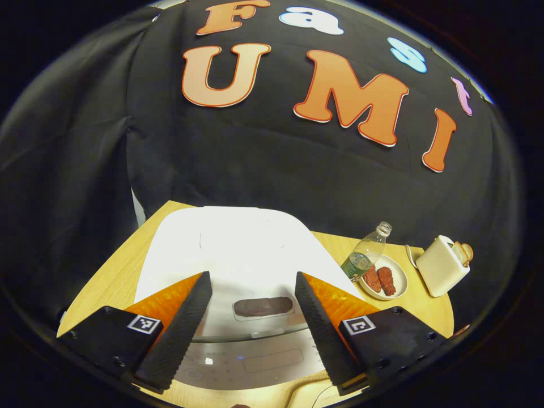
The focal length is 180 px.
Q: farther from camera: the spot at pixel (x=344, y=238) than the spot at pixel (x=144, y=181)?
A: No
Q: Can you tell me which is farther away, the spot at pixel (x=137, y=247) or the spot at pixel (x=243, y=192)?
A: The spot at pixel (x=243, y=192)
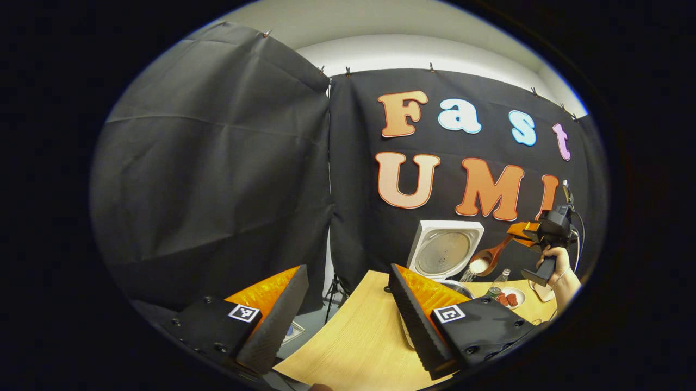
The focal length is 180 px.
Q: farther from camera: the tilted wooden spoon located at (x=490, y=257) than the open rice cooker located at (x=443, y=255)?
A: No
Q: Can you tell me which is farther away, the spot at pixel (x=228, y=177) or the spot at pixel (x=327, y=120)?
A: The spot at pixel (x=327, y=120)
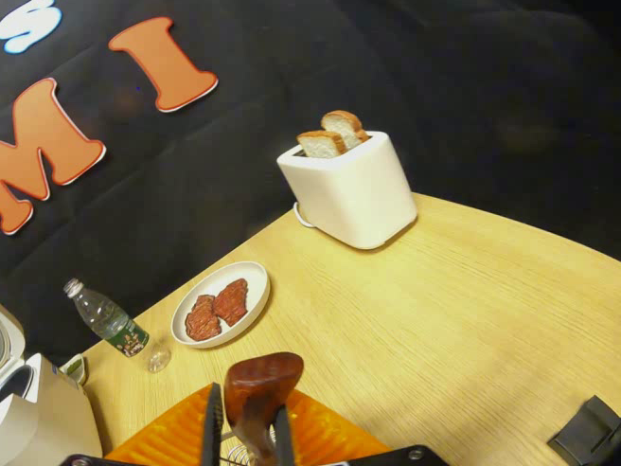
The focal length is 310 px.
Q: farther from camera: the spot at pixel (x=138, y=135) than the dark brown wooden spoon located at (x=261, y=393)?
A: Yes
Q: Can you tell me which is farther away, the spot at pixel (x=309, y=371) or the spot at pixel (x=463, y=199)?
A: The spot at pixel (x=463, y=199)
